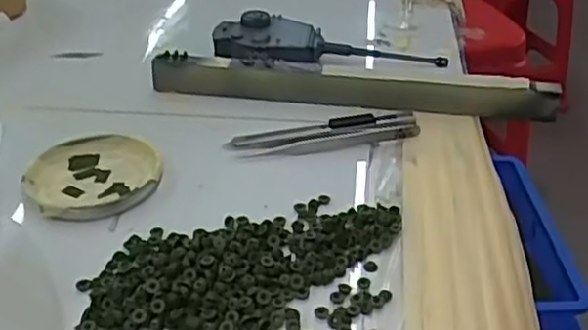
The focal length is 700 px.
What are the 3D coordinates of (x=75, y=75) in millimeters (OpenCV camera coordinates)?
(-177, -73, 579)

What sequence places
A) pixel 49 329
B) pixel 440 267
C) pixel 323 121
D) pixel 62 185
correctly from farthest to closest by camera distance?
pixel 323 121
pixel 62 185
pixel 440 267
pixel 49 329

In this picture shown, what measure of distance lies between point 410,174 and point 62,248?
0.20 metres

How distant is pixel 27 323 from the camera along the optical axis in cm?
31.9

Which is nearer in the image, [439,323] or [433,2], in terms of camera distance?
[439,323]

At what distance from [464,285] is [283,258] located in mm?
94

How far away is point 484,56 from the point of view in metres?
1.44

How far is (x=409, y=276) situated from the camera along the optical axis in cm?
35.8

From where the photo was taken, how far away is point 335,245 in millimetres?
379

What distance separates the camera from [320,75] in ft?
1.67

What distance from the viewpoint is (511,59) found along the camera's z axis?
149.5 cm

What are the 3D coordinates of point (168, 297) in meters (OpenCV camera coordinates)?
(-0.060, 0.063, 0.341)

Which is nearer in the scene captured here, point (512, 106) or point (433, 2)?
point (512, 106)

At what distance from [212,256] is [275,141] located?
13.5 centimetres

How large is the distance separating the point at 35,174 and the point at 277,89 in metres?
0.18

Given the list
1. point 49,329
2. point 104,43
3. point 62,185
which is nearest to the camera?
point 49,329

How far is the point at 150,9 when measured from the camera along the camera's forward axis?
3.388 ft

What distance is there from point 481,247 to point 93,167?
24.4 cm

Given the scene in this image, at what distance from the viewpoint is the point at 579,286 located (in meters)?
0.93

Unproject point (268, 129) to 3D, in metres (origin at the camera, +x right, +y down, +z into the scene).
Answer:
(-0.018, -0.025, 0.490)

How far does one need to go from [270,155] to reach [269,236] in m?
0.09

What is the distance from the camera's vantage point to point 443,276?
0.35 metres

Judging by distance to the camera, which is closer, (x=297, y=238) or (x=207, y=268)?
(x=207, y=268)
